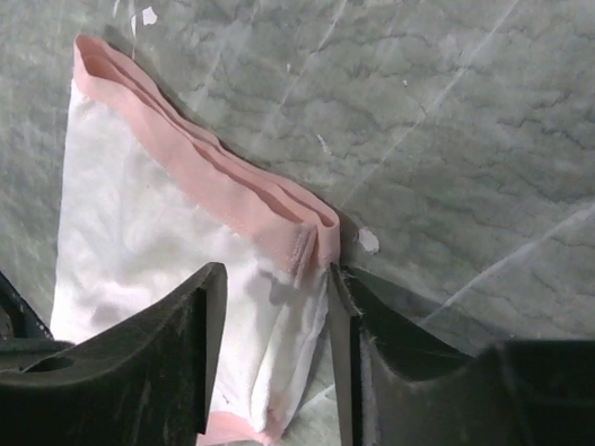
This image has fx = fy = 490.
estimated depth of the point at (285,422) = 189 millimetres
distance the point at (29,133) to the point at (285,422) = 211 millimetres
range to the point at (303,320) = 164 millimetres
